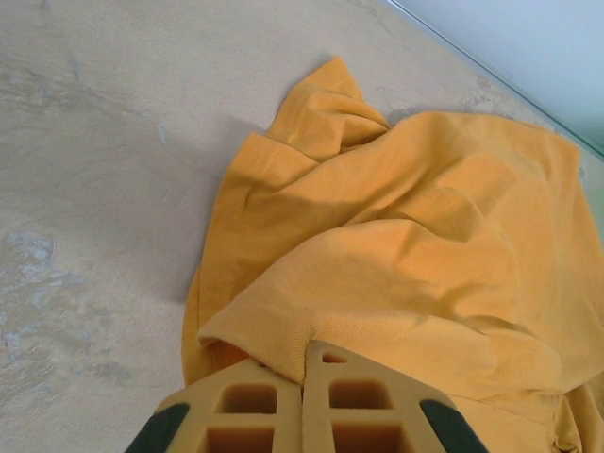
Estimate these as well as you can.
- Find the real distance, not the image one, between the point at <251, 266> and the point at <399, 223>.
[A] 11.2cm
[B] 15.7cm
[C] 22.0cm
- [A]
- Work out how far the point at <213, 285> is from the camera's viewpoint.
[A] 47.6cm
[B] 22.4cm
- [B]
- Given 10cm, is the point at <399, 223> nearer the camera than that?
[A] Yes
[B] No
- [B]
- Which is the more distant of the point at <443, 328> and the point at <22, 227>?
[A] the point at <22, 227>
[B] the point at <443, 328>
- [B]
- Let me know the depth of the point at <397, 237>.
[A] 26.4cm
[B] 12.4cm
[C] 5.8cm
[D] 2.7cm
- [A]
